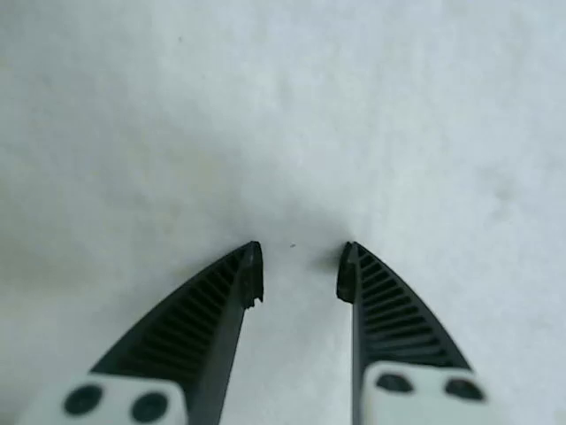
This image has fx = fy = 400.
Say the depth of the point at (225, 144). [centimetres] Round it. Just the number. 12
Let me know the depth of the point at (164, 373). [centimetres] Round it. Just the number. 8
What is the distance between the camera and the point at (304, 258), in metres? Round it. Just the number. 0.13
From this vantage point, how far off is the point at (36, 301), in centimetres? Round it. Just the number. 12
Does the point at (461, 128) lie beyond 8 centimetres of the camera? Yep
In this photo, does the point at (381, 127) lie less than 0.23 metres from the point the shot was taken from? Yep
